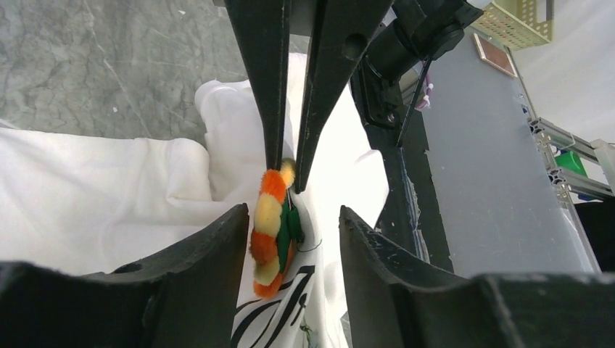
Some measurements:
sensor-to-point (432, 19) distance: 33.5 cm
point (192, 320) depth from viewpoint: 7.4 cm
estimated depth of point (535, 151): 65.4 cm
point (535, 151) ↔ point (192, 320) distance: 77.7 cm
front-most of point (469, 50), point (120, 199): point (120, 199)
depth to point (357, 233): 10.5 cm
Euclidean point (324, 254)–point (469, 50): 60.6 cm
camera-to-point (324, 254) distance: 28.5 cm
